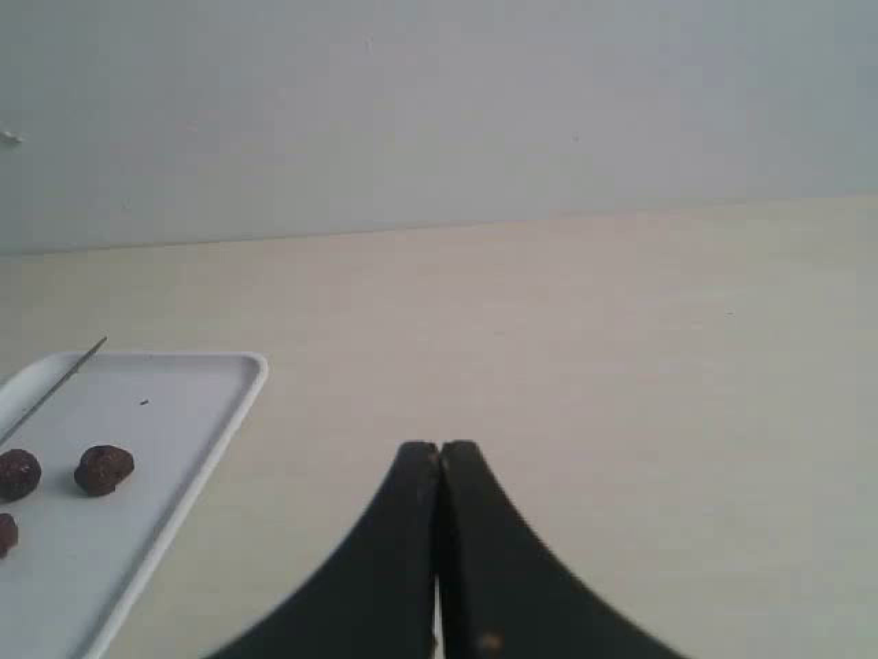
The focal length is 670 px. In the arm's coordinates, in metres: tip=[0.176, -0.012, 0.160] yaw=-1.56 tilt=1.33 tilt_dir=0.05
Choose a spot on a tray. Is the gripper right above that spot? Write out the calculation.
Tray: at (191, 411)
Where the gripper would land: below the picture
Offset right in the picture: about -0.188 m
Offset up in the picture: about 0.258 m
Picture right, in the arm's axes = (cos(yaw), sin(yaw)) = (cos(-1.56), sin(-1.56)) = (0.011, -1.000)
Picture up, in the arm's axes = (-sin(yaw), cos(yaw)) = (1.000, 0.011)
Move = offset right * picture right + offset up * picture up = -0.188 * (0.011, -1.000) + 0.258 * (1.000, 0.011) = (0.256, 0.191) m
New position = tip + move = (0.176, -0.012) + (0.256, 0.191) = (0.432, 0.179) m
Distance to move = sqrt(0.256^2 + 0.191^2) = 0.319 m
Lined up (within 0.02 m)? 0.319 >= 0.02, so no
